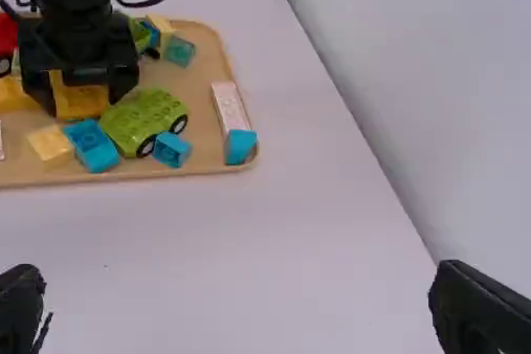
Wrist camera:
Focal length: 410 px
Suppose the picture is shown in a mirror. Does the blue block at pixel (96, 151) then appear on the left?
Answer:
no
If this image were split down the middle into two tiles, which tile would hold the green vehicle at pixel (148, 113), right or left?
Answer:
left
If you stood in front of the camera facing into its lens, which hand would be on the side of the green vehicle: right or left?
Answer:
right
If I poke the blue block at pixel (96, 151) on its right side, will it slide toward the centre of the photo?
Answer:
no
